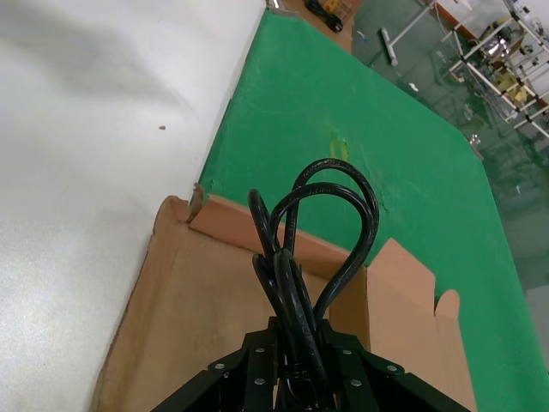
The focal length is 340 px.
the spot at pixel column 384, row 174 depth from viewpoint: 0.543 m
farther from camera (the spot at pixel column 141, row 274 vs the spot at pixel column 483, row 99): the spot at pixel column 483, row 99
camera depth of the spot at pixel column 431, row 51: 3.698 m
